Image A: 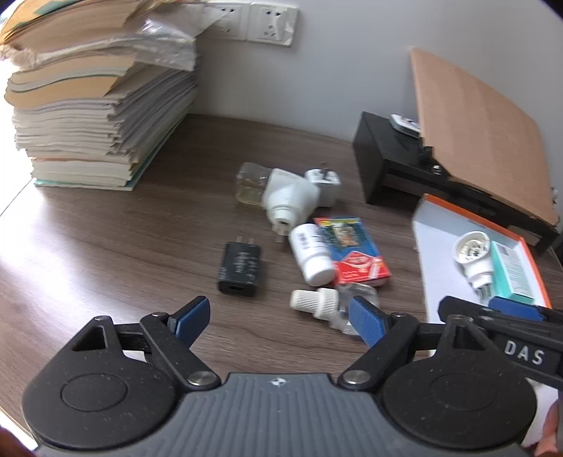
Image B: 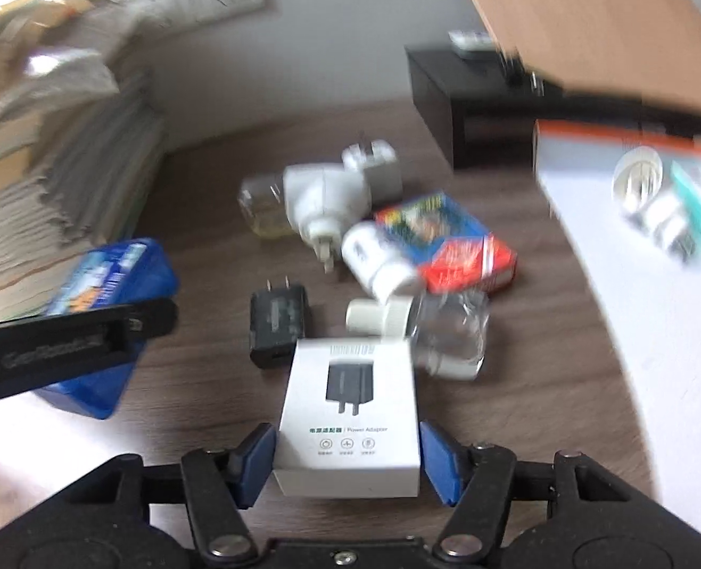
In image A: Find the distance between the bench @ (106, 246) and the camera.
Approx. 237 mm.
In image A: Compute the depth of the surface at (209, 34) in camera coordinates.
Approx. 365 mm.
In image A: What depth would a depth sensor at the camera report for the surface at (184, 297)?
Approx. 219 mm.
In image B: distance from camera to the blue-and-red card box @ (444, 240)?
Approx. 251 mm.
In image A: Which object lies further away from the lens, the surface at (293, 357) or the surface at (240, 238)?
The surface at (240, 238).
